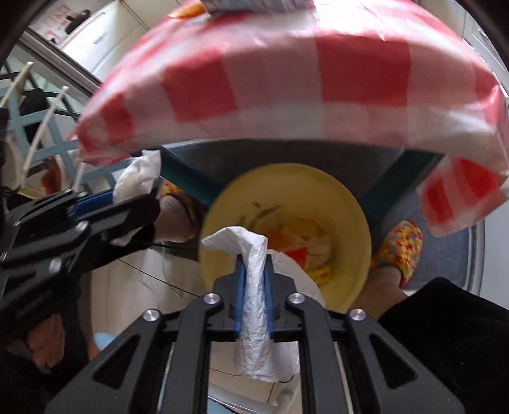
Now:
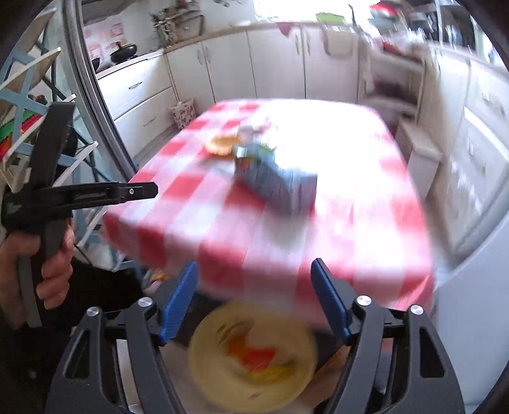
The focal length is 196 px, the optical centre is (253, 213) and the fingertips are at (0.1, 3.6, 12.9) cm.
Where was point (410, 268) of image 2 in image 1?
[472, 58]
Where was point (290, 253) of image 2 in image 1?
[292, 30]
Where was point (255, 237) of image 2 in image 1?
[239, 33]
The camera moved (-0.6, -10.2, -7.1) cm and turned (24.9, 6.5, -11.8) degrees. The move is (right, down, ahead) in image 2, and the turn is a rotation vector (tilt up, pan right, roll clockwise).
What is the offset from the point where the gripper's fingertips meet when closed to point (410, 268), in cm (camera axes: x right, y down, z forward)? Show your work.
Same point in image 1: (472, 58)
Lens distortion: too large to triangulate
Estimated depth: about 14.6 cm
Right of the camera: about 16.1 cm
Down from the camera: about 5.6 cm
Offset = (right, down, depth) - fingertips = (16.1, 5.6, 14.6) - (0.1, 3.6, 12.9) = (16.0, 2.0, 1.7) cm
Would closing now pinch that exact spot? no
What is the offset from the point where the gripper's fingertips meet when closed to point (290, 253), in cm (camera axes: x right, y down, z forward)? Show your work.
Same point in image 1: (292, 30)
Lens distortion: too large to triangulate
Estimated depth: about 19.0 cm
Right of the camera: about 3.7 cm
Down from the camera: about 4.0 cm
Offset = (right, down, depth) - fingertips = (3.7, 4.0, 19.0) - (0.1, 3.6, 12.9) = (3.6, 0.4, 6.1) cm
Would closing now pinch that exact spot? no
